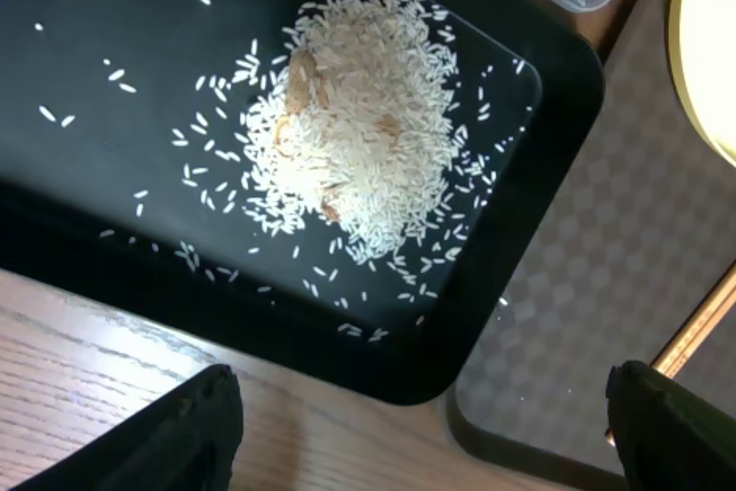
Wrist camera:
is the black tray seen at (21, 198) more right than the gripper fingers
Yes or no?
Answer: No.
What's the along-axis gap between the gripper tips and the black tray in cm? Number only.
Answer: 12.2
